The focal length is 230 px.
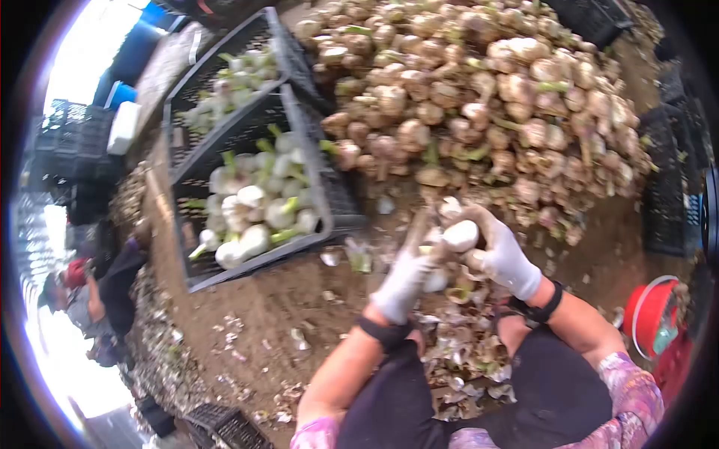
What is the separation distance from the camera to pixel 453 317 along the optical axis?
0.455 metres

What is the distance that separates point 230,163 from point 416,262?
16.82 inches

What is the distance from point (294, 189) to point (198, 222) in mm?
295

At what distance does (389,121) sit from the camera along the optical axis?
0.406m

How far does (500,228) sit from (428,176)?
18.7 cm

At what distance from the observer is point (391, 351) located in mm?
322

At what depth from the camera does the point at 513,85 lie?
269mm

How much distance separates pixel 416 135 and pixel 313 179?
19.6 cm

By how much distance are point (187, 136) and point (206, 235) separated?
0.357m

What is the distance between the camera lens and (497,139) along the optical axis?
348mm

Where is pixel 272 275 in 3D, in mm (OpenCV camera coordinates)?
(-271, 157, 599)

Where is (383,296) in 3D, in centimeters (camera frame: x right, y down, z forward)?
(1.9, 9.8, 28.6)

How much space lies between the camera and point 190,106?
0.487m

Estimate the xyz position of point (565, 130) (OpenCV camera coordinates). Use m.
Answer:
(0.354, -0.162, 0.276)

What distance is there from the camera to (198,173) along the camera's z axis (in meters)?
0.455

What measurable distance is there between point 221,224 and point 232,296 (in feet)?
0.979

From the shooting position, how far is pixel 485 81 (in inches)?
12.00

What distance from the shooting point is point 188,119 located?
0.489m
